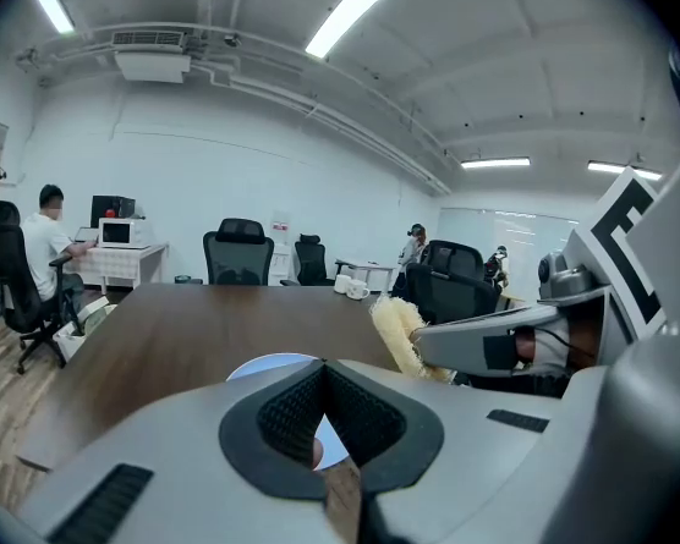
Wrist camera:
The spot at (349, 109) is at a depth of 291.5 cm.
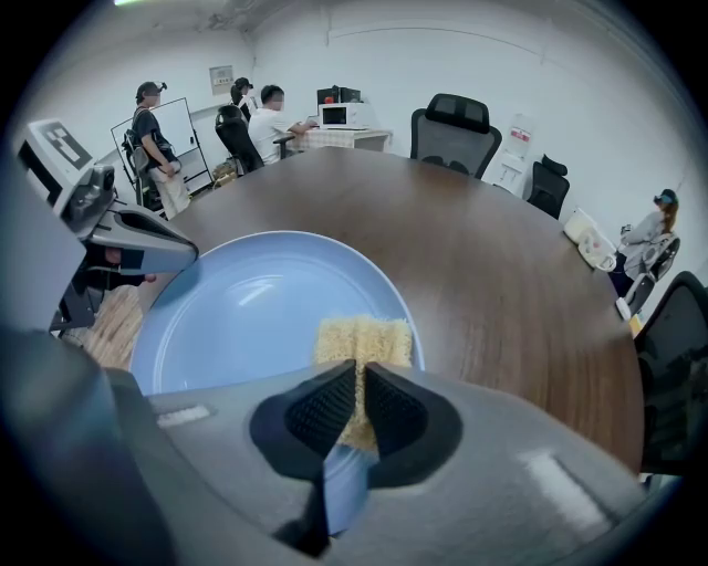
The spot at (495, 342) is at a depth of 13.7 cm.
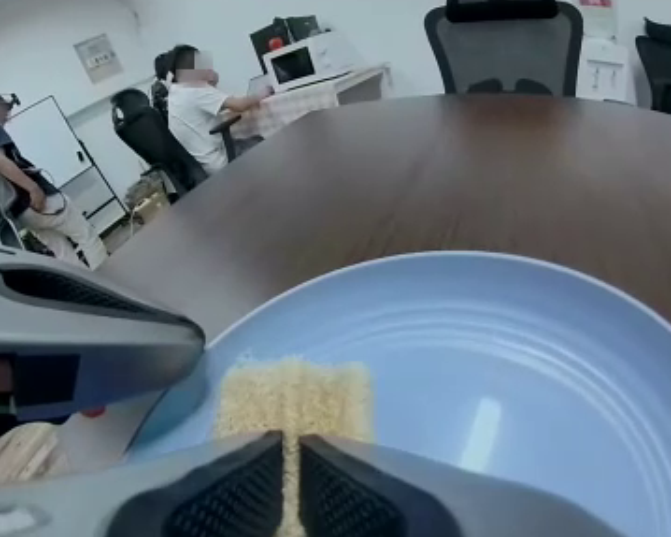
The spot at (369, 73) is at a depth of 199.2 cm.
